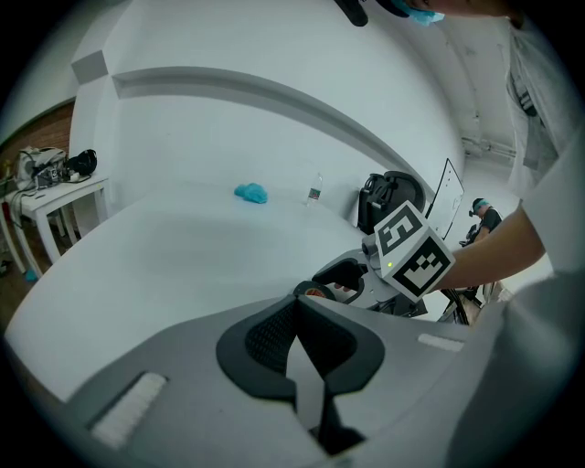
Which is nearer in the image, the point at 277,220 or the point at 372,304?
the point at 372,304

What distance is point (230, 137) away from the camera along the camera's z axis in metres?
0.77

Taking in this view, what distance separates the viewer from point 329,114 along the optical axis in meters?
0.85

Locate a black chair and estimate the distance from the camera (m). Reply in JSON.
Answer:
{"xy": [388, 197], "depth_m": 0.580}

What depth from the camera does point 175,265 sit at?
0.19 meters

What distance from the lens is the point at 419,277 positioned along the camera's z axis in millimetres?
101

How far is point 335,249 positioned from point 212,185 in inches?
33.92

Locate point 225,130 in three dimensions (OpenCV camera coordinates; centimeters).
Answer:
(-46.0, -68.1, 73.8)

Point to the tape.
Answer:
(320, 293)

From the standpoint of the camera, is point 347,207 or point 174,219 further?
point 347,207

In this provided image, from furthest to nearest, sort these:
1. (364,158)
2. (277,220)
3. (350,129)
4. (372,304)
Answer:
(364,158) → (350,129) → (277,220) → (372,304)

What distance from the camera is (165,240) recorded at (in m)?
0.23

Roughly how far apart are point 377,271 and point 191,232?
14.91 inches

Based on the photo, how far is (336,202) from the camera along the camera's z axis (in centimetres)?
125.5

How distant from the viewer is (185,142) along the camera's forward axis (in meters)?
0.69

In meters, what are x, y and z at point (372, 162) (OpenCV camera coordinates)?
(0.773, -0.697, 1.176)

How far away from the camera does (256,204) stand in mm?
643

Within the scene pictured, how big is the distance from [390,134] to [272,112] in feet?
3.47

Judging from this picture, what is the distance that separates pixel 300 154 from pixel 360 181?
2.204 feet
